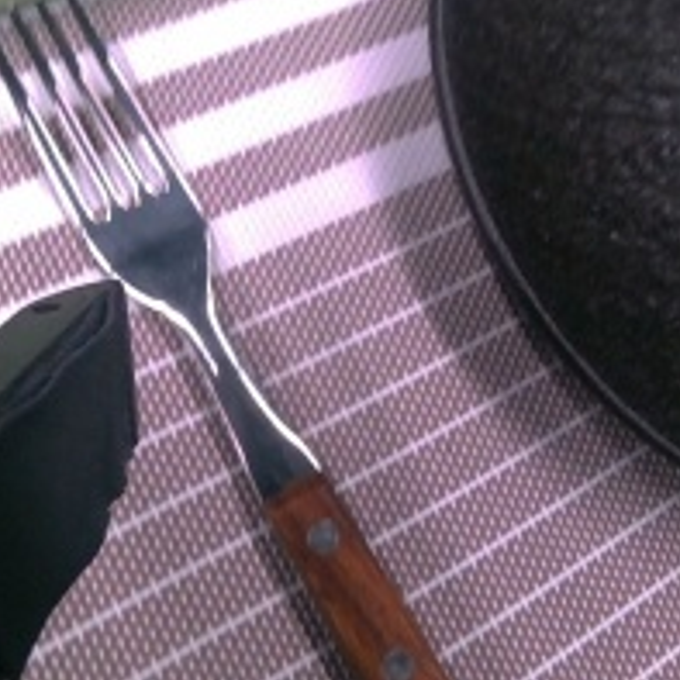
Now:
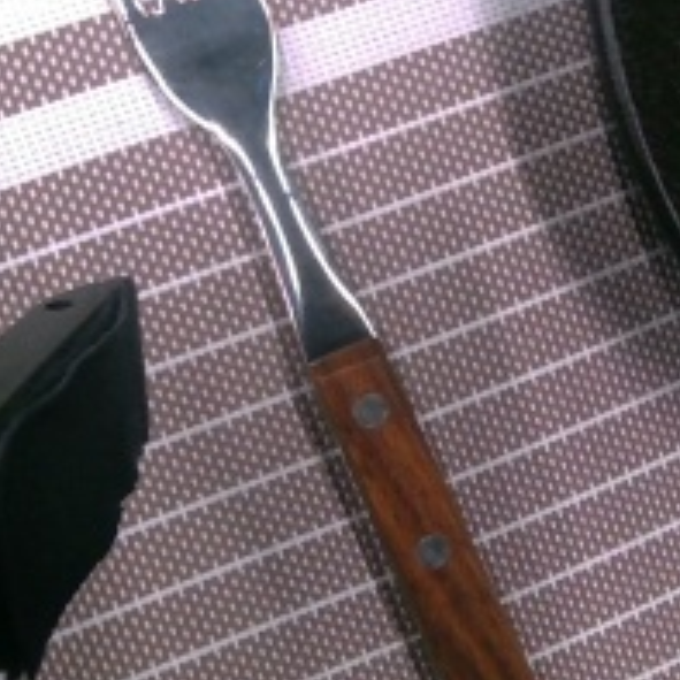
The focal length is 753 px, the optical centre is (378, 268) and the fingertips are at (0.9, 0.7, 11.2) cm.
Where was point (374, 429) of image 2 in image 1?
[328, 554]
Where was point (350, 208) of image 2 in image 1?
[285, 361]
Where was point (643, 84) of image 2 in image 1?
[510, 227]
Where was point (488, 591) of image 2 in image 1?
out of view
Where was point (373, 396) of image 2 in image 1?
[323, 522]
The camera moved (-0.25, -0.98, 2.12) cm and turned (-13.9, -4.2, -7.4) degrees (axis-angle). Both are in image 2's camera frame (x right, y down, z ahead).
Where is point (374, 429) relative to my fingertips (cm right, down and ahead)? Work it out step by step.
Same point in image 1: (328, 554)
Lens distortion: small
Corrected for the turn = (328, 554) rotated by (13.9, 4.2, 7.4) degrees = (362, 354)
Disparity in y = 354 - 429 = -75 px
Pixels from centre = 354 - 268 = 86 px
Depth = (focal length × move down - pixels from centre × move ahead) / disparity = (753 × (-0.98) - 86 × 2.12) / (-75) = (-737.94 - 182.32) / (-75) = -920.26 / (-75) = 12.3 cm
Right of the camera = (x - centre x) × depth / focal length = (374 - 378) × 12.3 / 753 = -0.1 cm
Down from the camera = (y - centre y) × depth / focal length = (429 - 268) × 12.3 / 753 = 2.6 cm
From the fingertips = (right, down, depth) - fingertips = (-0.1, 2.6, 12.3) - (0.9, 0.7, 11.2) = (-1.0, 1.9, 1.1) cm
If I closed now, would that point be between the fingertips? no
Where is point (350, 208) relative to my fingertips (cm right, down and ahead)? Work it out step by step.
Same point in image 1: (285, 361)
Lens distortion: small
Corrected for the turn = (285, 361) rotated by (13.9, 4.2, 7.4) degrees = (341, 169)
Disparity in y = 169 - 208 = -39 px
Pixels from centre = 169 - 268 = -99 px
Depth = (focal length × move down - pixels from centre × move ahead) / disparity = (753 × (-0.98) - (-99) × 2.12) / (-39) = (-737.94 - (-209.88)) / (-39) = -528.06 / (-39) = 13.5 cm
Right of the camera = (x - centre x) × depth / focal length = (350 - 378) × 13.5 / 753 = -0.5 cm
Down from the camera = (y - centre y) × depth / focal length = (208 - 268) × 13.5 / 753 = -1.1 cm
From the fingertips = (right, down, depth) - fingertips = (-0.5, -1.1, 13.5) - (0.9, 0.7, 11.2) = (-1.4, -1.8, 2.3) cm
If I closed now, would that point be between the fingertips? no
